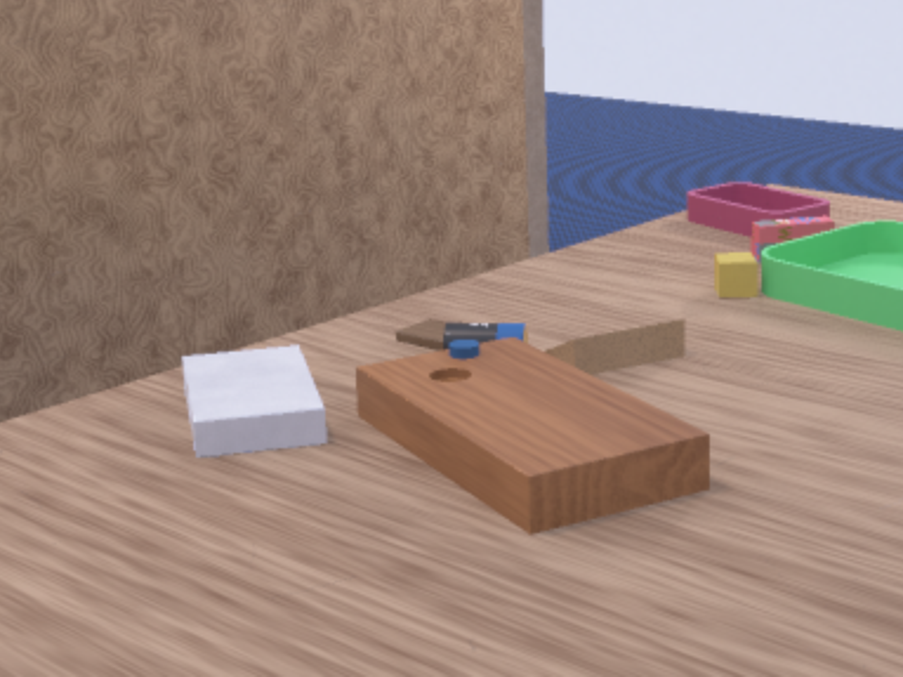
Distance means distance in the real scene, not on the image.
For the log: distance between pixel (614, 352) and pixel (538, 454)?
Approximately 9in.
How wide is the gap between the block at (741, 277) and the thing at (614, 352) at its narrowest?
Approximately 4in.
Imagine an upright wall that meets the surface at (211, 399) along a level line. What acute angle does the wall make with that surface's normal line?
Approximately 0 degrees.
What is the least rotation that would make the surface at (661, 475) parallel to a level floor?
Approximately 90 degrees.
